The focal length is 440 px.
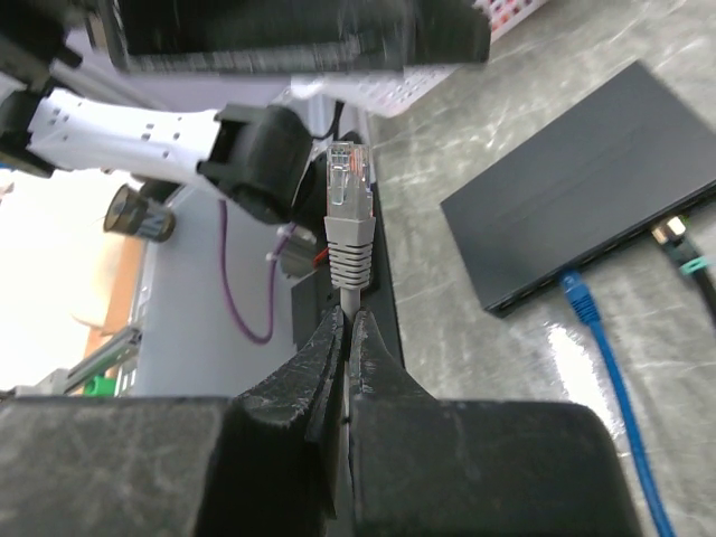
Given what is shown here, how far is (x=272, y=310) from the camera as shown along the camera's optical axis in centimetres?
48.9

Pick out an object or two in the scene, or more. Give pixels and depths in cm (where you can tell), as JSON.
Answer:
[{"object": "blue cable", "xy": [582, 300]}, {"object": "black cable", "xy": [679, 248]}, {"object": "black switch", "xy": [582, 207], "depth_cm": 26.8}]

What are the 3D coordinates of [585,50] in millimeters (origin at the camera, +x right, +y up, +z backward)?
(167, 164, -332)

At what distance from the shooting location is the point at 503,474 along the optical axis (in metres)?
0.030

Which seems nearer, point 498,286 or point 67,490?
point 67,490

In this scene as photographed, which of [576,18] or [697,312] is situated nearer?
[697,312]

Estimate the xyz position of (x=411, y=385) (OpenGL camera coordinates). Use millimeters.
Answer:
(9, -23, -86)

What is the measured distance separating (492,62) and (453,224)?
172 millimetres

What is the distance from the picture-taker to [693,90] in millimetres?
271

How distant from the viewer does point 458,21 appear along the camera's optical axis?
12.2cm

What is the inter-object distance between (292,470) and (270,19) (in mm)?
102

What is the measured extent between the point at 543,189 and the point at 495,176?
40 mm

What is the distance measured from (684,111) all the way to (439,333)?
207 mm

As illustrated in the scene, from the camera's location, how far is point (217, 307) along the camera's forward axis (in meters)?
0.583

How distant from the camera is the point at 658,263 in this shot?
25.2 cm

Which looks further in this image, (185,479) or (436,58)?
(436,58)

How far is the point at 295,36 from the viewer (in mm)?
104

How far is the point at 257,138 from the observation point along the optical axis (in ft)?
1.139
